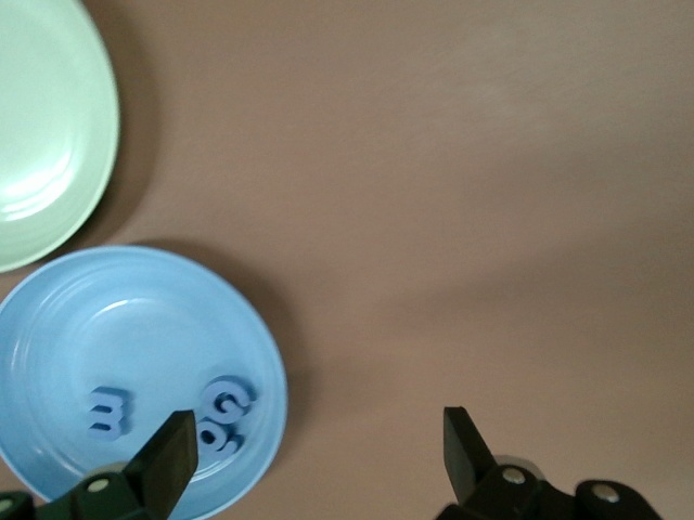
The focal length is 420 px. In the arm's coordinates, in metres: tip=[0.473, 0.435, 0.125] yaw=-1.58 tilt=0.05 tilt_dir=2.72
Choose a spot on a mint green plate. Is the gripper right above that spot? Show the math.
Mint green plate: at (59, 96)
Spot straight below the gripper: (335, 318)
Error right in the image ≈ -0.169 m
Error up in the image ≈ 0.148 m
Image right, in the arm's axes = (cos(yaw), sin(yaw)) = (cos(-1.58), sin(-1.58)) = (-0.009, -1.000)
Image up, in the arm's axes = (-sin(yaw), cos(yaw)) = (1.000, -0.009)
Move = error right × image right + error up × image up = -0.169 × (-0.009, -1.000) + 0.148 × (1.000, -0.009) = (0.150, 0.168) m
New position = tip + move = (0.473, 0.435) + (0.150, 0.168) = (0.623, 0.603) m
Length of the move = √(0.150² + 0.168²) = 0.225 m
Lined up (within 0.02 m)? 0.225 ≥ 0.02, so no
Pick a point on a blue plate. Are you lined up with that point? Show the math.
Blue plate: at (136, 325)
Spot straight below the gripper: (335, 318)
Error right in the image ≈ -0.137 m
Error up in the image ≈ -0.002 m
Image right, in the arm's axes = (cos(yaw), sin(yaw)) = (cos(-1.58), sin(-1.58)) = (-0.009, -1.000)
Image up, in the arm's axes = (-sin(yaw), cos(yaw)) = (1.000, -0.009)
Move = error right × image right + error up × image up = -0.137 × (-0.009, -1.000) + (-0.002) × (1.000, -0.009) = (-0.001, 0.137) m
New position = tip + move = (0.473, 0.435) + (-0.001, 0.137) = (0.472, 0.572) m
Length of the move = √((-0.001)² + 0.137²) = 0.137 m
Lined up (within 0.02 m)? 0.137 ≥ 0.02, so no
